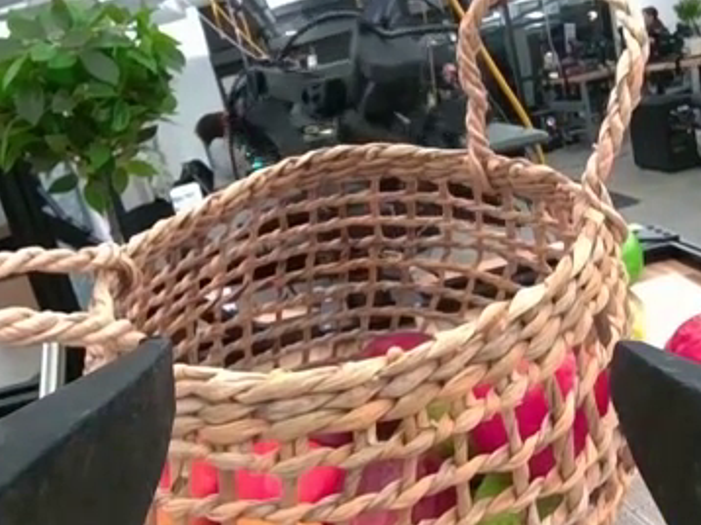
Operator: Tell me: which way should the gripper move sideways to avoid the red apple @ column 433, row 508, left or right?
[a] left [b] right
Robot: a
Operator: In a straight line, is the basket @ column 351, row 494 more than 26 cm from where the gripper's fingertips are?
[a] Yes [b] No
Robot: b
